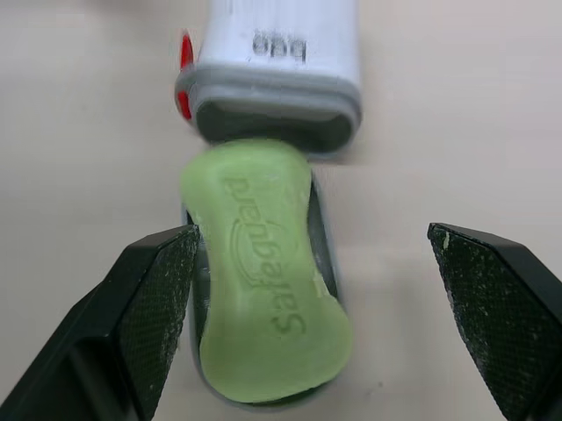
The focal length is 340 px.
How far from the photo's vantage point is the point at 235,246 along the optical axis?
4.22 inches

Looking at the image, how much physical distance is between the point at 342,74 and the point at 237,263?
0.075m

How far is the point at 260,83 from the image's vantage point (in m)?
0.118

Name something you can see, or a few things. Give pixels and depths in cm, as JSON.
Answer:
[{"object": "green soap bar", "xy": [263, 289], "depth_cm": 10.2}]

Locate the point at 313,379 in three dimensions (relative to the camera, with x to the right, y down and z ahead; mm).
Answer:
(9, 49, 99)

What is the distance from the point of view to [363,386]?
10.9cm

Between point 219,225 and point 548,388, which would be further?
point 219,225

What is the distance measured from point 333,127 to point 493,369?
9.1cm

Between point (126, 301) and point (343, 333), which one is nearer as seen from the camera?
point (126, 301)

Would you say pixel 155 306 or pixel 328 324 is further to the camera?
pixel 328 324

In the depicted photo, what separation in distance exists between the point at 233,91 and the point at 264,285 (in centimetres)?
6.6

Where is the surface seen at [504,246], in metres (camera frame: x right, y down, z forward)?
(0.049, 0.008, 0.074)

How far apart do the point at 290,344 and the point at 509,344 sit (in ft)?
0.178

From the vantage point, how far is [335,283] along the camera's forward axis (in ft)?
0.417

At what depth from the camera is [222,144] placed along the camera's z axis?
0.421 feet

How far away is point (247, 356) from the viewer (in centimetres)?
9.6

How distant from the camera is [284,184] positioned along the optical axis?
118mm

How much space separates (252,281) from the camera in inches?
4.04
